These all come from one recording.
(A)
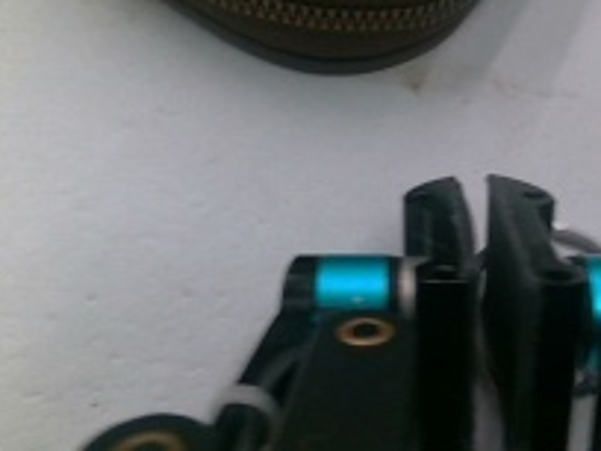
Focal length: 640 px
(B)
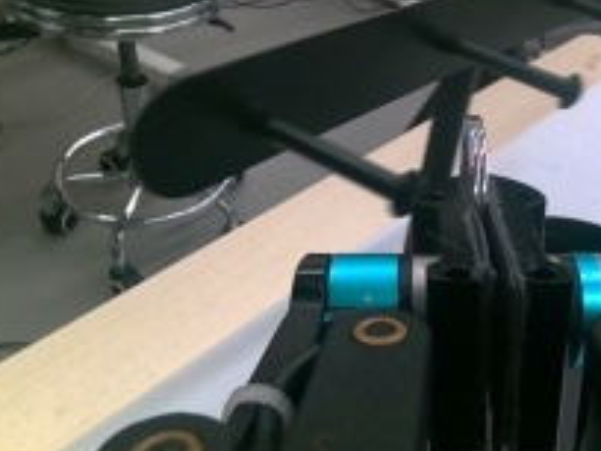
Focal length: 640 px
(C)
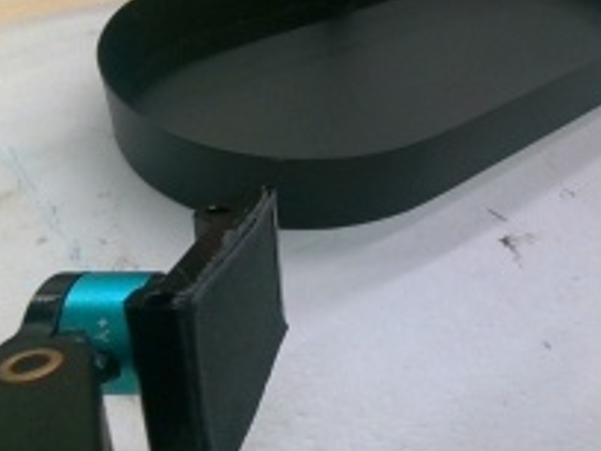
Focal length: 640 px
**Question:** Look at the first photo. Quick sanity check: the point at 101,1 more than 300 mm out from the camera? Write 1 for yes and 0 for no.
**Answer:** 0

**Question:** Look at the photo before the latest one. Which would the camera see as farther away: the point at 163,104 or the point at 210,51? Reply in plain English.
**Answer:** Of the point at 163,104 and the point at 210,51, the more remote from the camera is the point at 210,51.

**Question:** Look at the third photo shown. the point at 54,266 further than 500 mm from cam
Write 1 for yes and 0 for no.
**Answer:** 0

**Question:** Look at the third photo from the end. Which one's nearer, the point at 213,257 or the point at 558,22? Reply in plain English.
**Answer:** The nearer to the camera, of the point at 213,257 and the point at 558,22, is the point at 213,257.

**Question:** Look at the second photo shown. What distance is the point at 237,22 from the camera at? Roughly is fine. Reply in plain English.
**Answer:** The point at 237,22 lies at roughly 2076 mm from the camera.

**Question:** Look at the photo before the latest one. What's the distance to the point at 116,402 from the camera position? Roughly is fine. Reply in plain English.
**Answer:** The point at 116,402 sits 305 mm from the camera.

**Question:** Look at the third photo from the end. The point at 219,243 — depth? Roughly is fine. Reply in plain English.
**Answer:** Judging by eye, the point at 219,243 is 116 mm from the camera.

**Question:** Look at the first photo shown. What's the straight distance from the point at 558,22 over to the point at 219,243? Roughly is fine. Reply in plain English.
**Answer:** The distance of the point at 558,22 from the point at 219,243 is about 92 mm.

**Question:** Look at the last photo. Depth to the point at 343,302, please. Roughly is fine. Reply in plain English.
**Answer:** Looking through the camera, the point at 343,302 is about 199 mm away.

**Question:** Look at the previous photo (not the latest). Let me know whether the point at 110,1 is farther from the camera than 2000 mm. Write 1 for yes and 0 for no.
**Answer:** 0

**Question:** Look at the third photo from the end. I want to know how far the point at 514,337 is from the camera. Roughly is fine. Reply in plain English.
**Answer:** The distance between the lens and the point at 514,337 is 79 mm.

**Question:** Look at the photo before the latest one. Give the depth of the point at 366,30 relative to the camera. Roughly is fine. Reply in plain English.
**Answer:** Relative to the camera, the point at 366,30 sits at a depth of 144 mm.

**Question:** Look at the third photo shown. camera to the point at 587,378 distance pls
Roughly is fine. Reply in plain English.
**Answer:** Looking through the camera, the point at 587,378 is about 174 mm away.

